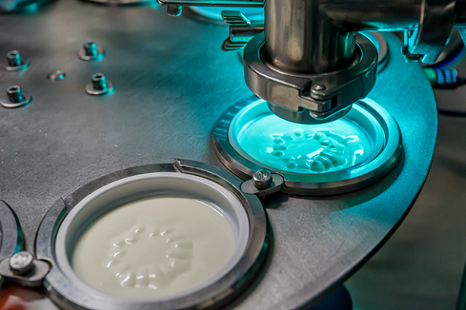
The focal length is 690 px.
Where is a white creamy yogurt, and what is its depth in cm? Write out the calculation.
Position in the image: (154, 248)
Edge pixels: (71, 262), (233, 232)
Apparent size = sqrt((233 - 71)^2 + (262 - 232)^2) = 165 px
Actual size ≈ 9.9 cm
Distance = focal length * actual size / apparent size = 690 * 9.9 / 165 = 41.4 cm
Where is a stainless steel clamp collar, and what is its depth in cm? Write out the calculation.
Position in the image: (311, 87)
Edge pixels: (247, 84), (373, 84)
Apparent size = 373 - 247 = 126 px
Actual size ≈ 7.5 cm
Distance = focal length * actual size / apparent size = 690 * 7.5 / 126 = 41.1 cm
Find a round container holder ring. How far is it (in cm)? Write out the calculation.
Position in the image: (313, 180)
Edge pixels: (213, 142), (400, 153)
Apparent size = sqrt((400 - 213)^2 + (153 - 142)^2) = 187 px
Actual size ≈ 12.5 cm
Distance = focal length * actual size / apparent size = 690 * 12.5 / 187 = 46.1 cm
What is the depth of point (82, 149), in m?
0.485
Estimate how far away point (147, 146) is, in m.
0.485
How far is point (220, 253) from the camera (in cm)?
40.9
